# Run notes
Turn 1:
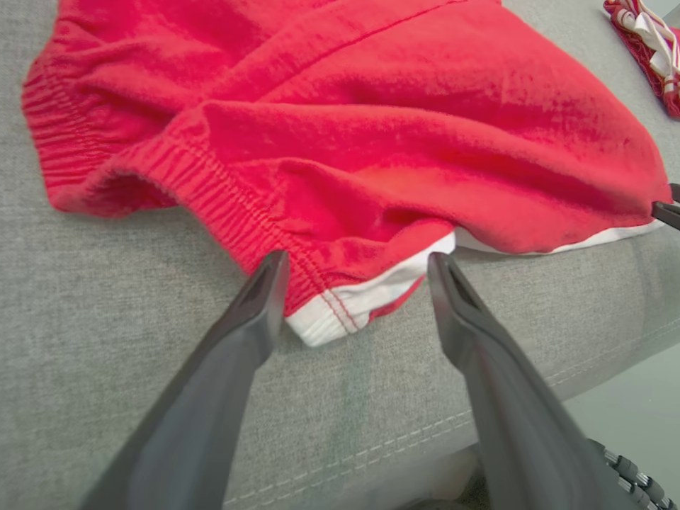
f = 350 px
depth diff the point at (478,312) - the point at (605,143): -10.3 cm
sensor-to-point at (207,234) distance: 12.6 cm
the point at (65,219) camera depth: 11.0 cm
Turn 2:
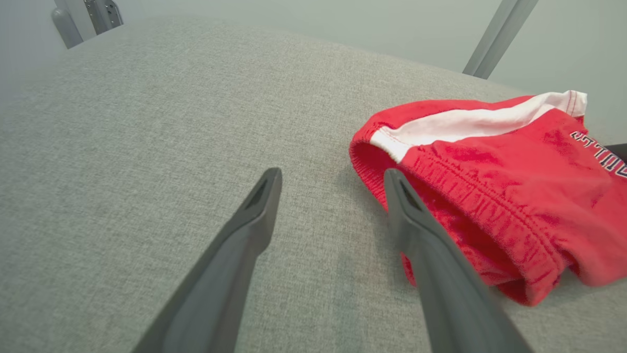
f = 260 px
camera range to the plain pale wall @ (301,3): 58.2 cm
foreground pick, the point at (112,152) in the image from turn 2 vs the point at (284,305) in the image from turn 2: the point at (284,305) in the image from turn 2
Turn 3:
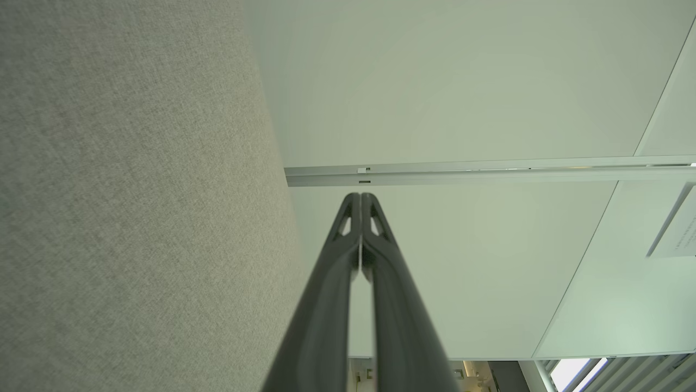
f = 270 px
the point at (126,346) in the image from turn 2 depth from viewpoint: 11.6 cm
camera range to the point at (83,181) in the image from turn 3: 12.6 cm
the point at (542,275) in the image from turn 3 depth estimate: 87.6 cm
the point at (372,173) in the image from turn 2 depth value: 15.8 cm
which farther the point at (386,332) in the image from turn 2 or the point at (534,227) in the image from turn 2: the point at (386,332) in the image from turn 2
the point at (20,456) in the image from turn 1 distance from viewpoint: 9.7 cm
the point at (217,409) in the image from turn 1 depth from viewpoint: 6.5 cm
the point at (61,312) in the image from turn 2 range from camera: 12.0 cm
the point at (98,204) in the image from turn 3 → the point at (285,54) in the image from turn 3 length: 57.5 cm
